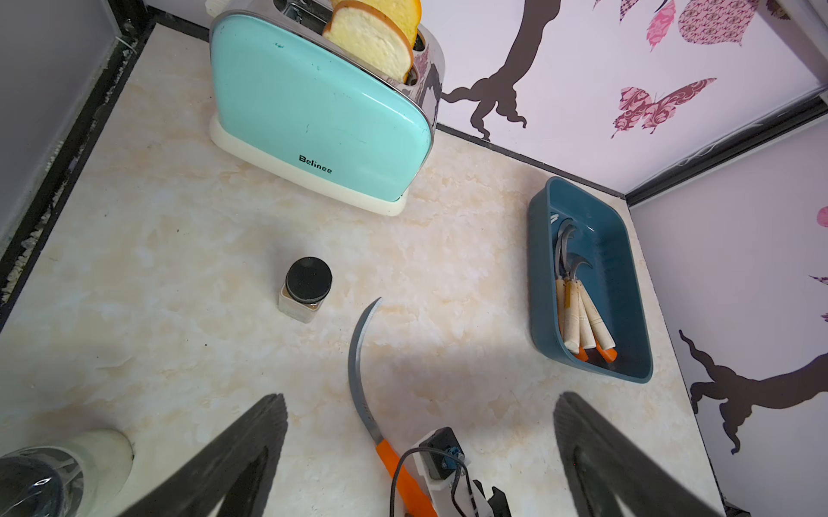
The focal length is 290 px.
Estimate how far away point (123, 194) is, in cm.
32.3
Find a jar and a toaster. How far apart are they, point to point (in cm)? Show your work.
Jar: pixel (308, 278), depth: about 28.0 cm
Toaster: pixel (315, 117), depth: about 31.1 cm
Gap across the image: about 15.9 cm
Depth gap = 31.1 - 28.0 = 3.1 cm
Straight-line distance = sqrt(gap across the image^2 + depth gap^2) = sqrt(15.9^2 + 3.1^2) = 16.2 cm
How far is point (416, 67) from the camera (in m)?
0.326
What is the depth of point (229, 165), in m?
0.384
